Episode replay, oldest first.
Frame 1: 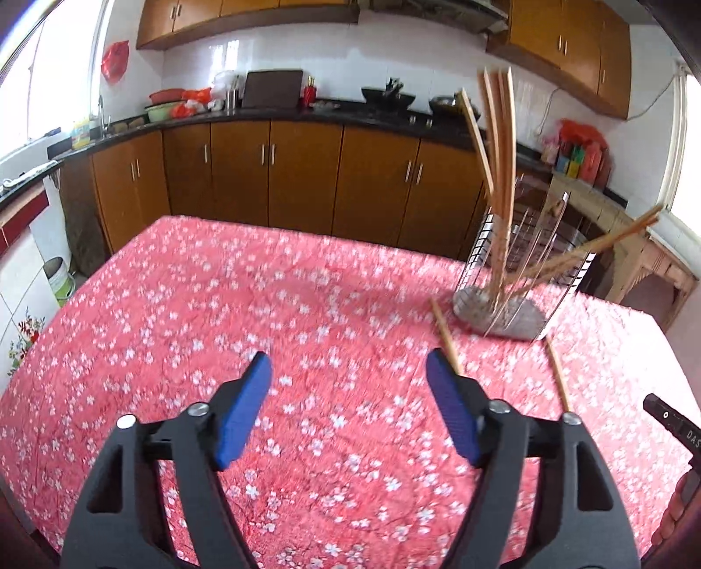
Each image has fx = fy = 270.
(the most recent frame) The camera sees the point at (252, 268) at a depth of 12.4 in.
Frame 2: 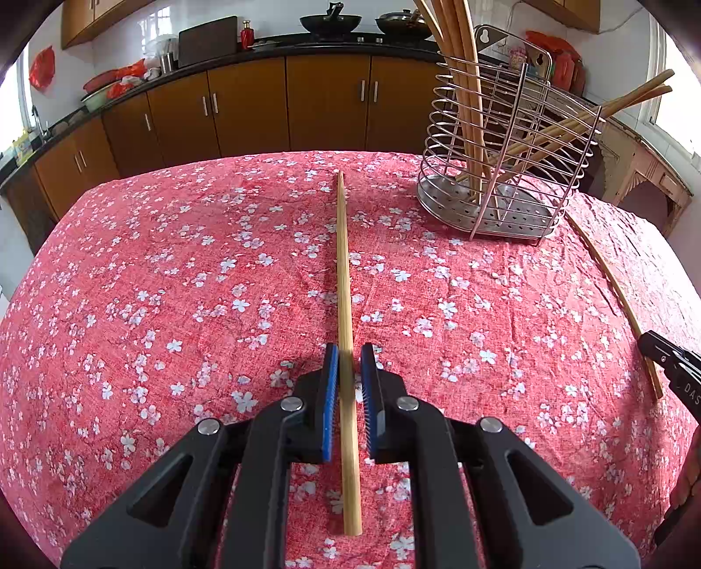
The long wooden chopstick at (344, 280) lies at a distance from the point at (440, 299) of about 2.3 in.
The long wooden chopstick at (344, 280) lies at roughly 6.0 in from the camera.
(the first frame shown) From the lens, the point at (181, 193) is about 55.5 in away.
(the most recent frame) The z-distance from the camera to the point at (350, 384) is 4.5 in.
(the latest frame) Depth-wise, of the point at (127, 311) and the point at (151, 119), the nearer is the point at (127, 311).
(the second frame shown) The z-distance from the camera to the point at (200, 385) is 4.4 in.
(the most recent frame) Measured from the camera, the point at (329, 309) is 5.7 in away.
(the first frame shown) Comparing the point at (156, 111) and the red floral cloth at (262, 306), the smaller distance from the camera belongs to the red floral cloth at (262, 306).
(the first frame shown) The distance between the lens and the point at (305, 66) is 53.0 in.
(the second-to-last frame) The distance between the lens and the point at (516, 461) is 1.8 in.
